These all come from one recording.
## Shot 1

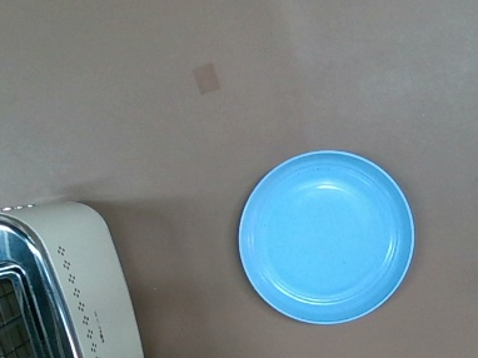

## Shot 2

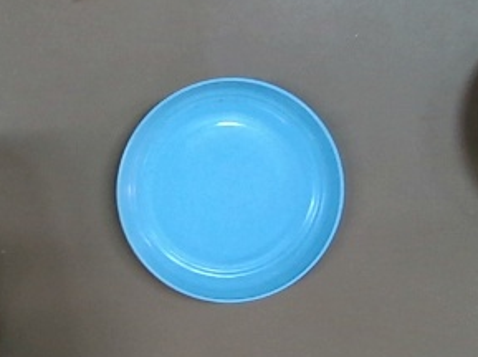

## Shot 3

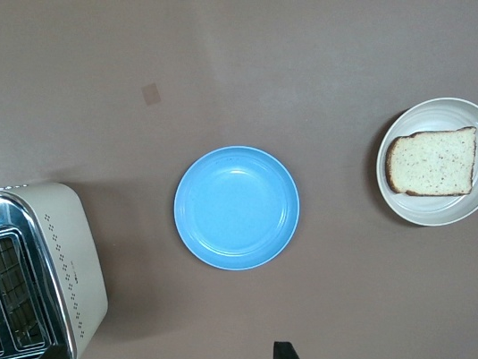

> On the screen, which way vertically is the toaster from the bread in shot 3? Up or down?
down
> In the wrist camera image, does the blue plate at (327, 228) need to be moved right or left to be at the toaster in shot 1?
left
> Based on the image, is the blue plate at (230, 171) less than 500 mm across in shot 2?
yes
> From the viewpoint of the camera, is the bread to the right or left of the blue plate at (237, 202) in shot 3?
right
